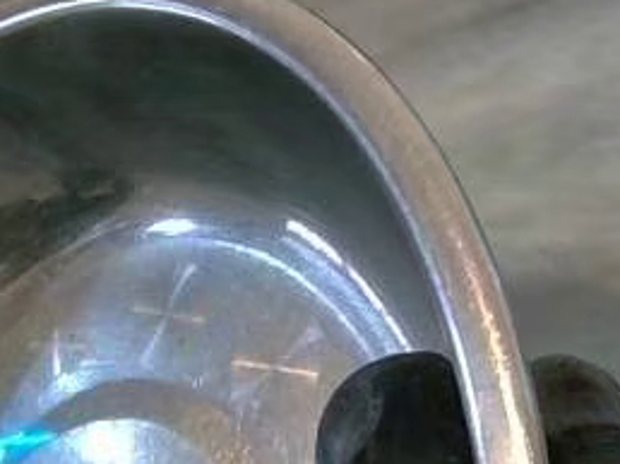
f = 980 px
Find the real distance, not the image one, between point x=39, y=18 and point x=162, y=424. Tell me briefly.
Straight line: 5.8 cm.
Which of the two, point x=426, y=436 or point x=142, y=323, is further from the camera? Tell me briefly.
That's point x=142, y=323.
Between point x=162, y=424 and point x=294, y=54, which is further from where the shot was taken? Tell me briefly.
Probably point x=162, y=424.
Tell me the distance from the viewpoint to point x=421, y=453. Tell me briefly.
That's 7.0 cm.
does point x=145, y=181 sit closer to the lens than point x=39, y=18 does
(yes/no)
no
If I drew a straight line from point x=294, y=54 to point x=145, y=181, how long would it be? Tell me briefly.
6.1 cm
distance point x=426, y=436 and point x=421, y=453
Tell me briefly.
About 0.3 cm apart.
